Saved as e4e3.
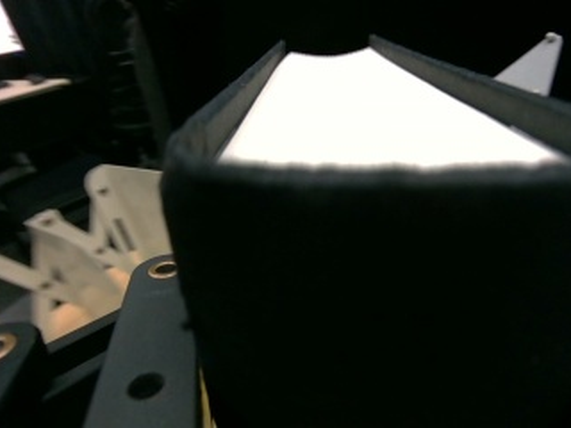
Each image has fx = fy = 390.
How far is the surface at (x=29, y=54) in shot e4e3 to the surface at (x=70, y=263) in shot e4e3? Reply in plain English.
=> The distance from the surface at (x=29, y=54) in shot e4e3 to the surface at (x=70, y=263) in shot e4e3 is 192 cm.
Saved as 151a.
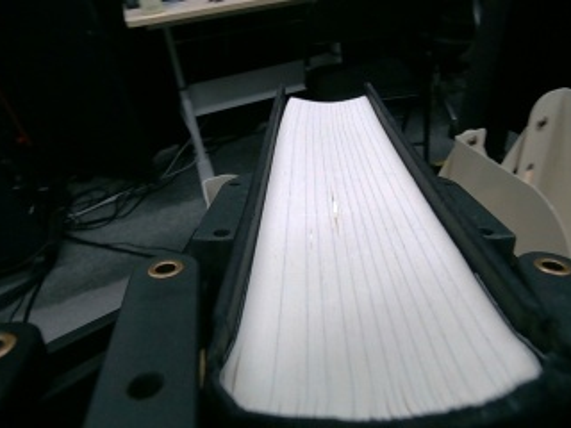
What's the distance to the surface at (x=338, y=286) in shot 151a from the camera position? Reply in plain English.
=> Measured from the camera, the surface at (x=338, y=286) in shot 151a is 7 cm away.
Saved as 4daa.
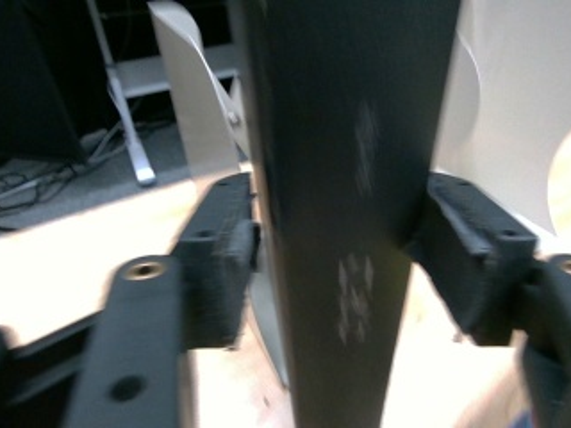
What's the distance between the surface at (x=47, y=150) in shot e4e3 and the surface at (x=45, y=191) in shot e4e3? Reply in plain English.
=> In the real scene, the surface at (x=47, y=150) in shot e4e3 and the surface at (x=45, y=191) in shot e4e3 are separated by 46 cm, point to point.
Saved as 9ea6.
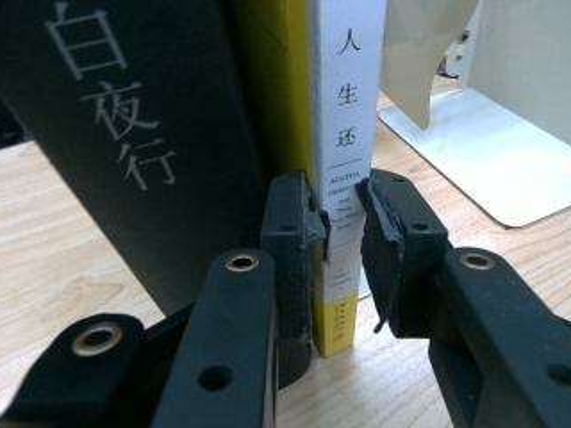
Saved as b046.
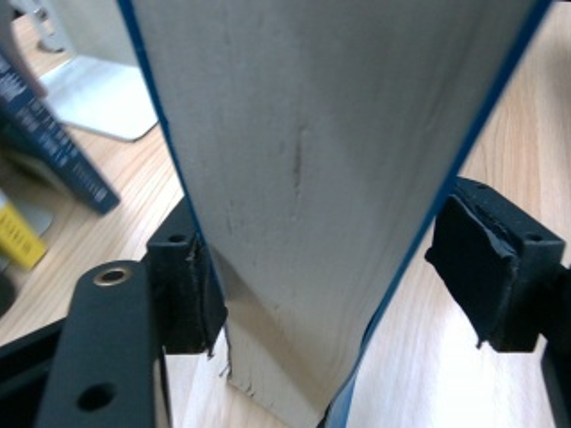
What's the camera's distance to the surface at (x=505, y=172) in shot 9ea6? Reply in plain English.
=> The estimated depth of the surface at (x=505, y=172) in shot 9ea6 from the camera is 22 cm.
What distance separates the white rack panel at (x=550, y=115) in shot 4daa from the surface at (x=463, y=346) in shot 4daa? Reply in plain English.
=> The 3D distance between the white rack panel at (x=550, y=115) in shot 4daa and the surface at (x=463, y=346) in shot 4daa comes to 18 cm.
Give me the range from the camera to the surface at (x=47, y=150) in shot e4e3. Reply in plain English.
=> Looking through the camera, the surface at (x=47, y=150) in shot e4e3 is about 180 cm away.
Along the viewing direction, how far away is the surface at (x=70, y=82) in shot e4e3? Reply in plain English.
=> The distance between the lens and the surface at (x=70, y=82) in shot e4e3 is 133 cm.
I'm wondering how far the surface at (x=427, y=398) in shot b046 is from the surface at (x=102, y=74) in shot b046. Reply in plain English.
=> Taking depth into account, the surface at (x=102, y=74) in shot b046 and the surface at (x=427, y=398) in shot b046 are 35 cm apart.
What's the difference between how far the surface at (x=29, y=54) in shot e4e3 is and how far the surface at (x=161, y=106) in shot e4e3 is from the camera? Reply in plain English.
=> The depth gap between the surface at (x=161, y=106) in shot e4e3 and the farther surface at (x=29, y=54) in shot e4e3 is 43 cm.
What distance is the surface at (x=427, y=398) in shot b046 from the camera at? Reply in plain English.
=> Measured from the camera, the surface at (x=427, y=398) in shot b046 is 16 cm away.
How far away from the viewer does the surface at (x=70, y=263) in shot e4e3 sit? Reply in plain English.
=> The camera sees the surface at (x=70, y=263) in shot e4e3 at a depth of 34 cm.
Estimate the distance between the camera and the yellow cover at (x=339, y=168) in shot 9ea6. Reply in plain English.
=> The yellow cover at (x=339, y=168) in shot 9ea6 appears at a camera distance of 9 cm.
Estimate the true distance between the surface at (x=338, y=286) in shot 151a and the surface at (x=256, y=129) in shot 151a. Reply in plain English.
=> Straight-line distance, the surface at (x=338, y=286) in shot 151a to the surface at (x=256, y=129) in shot 151a: 214 cm.
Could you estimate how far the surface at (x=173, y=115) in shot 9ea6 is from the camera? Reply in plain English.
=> The surface at (x=173, y=115) in shot 9ea6 lies at roughly 7 cm from the camera.
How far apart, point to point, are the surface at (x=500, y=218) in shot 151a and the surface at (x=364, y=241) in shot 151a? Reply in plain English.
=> The estimated distance from the surface at (x=364, y=241) in shot 151a to the surface at (x=500, y=218) in shot 151a is 18 cm.
